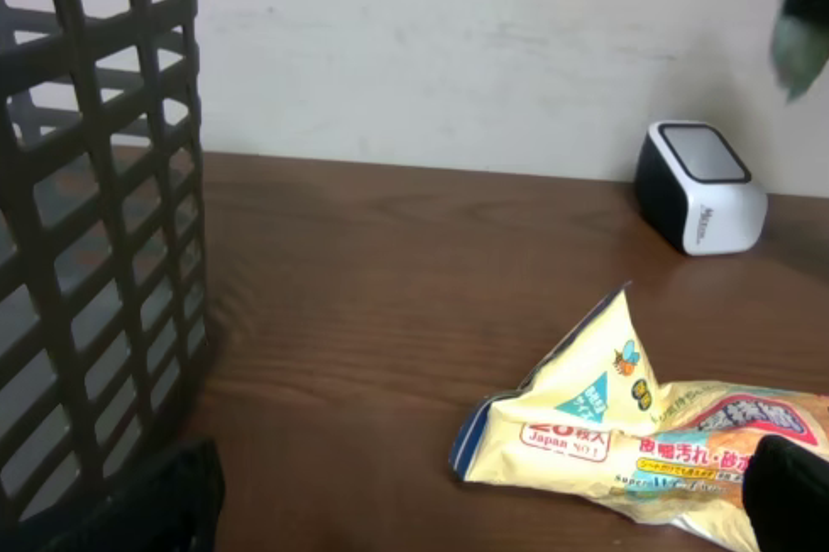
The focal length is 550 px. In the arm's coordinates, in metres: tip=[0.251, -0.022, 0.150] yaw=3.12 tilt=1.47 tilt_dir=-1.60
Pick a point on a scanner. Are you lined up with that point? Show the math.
Scanner: pixel (702, 187)
Going straight down, the gripper lands: below the image
Error right in the image: about 0.205 m
Error up in the image: about 0.382 m
Image right, in the arm's axes = (cos(yaw), sin(yaw)) = (cos(3.12), sin(3.12)) = (-1.000, 0.022)
Image up, in the arm's axes = (-sin(yaw), cos(yaw)) = (-0.022, -1.000)
Move = error right * image right + error up * image up = 0.205 * (-1.000, 0.022) + 0.382 * (-0.022, -1.000) = (-0.213, -0.377) m
Target = tip + move = (0.251, -0.022) + (-0.213, -0.377) = (0.038, -0.399) m
Length of the move = sqrt((-0.213)^2 + (-0.377)^2) = 0.433 m
Lined up (within 0.02 m)? 0.433 >= 0.02, so no
